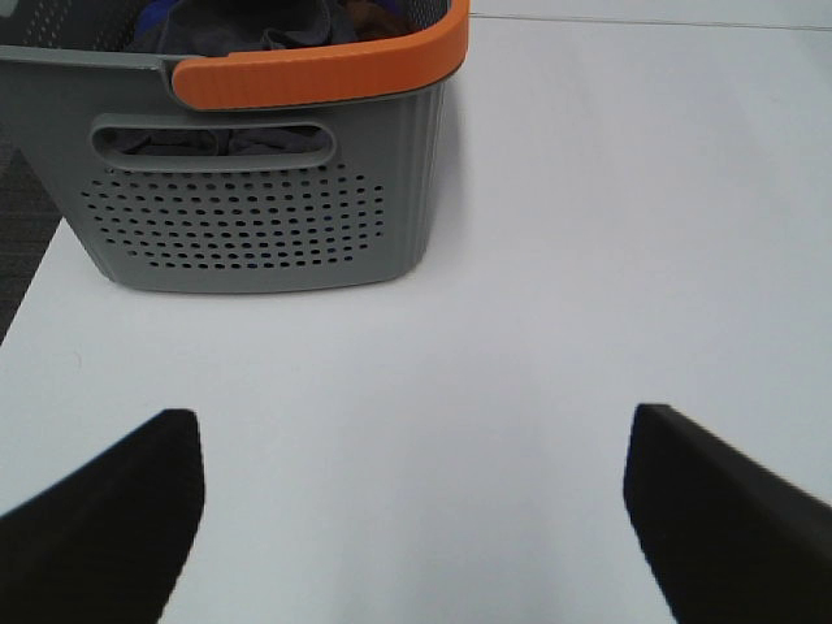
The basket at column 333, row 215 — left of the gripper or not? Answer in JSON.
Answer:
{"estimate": true}
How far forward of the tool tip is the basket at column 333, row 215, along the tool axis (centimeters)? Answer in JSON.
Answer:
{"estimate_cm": 26.7}
